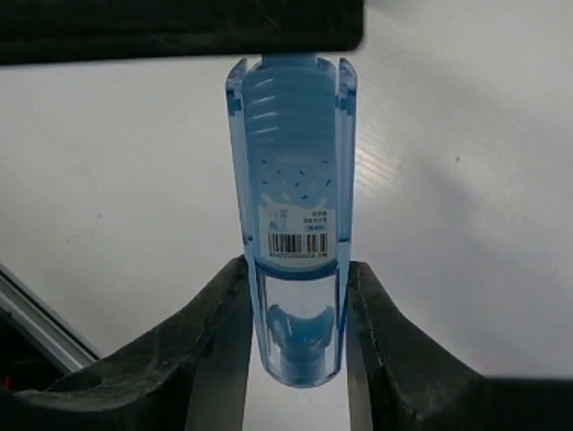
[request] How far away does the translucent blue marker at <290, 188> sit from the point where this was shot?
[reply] ~128 mm
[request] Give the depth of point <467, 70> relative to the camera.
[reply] ~414 mm
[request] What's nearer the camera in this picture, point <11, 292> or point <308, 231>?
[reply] point <308, 231>
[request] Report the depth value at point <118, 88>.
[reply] ~513 mm
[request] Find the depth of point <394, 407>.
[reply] ~62 mm
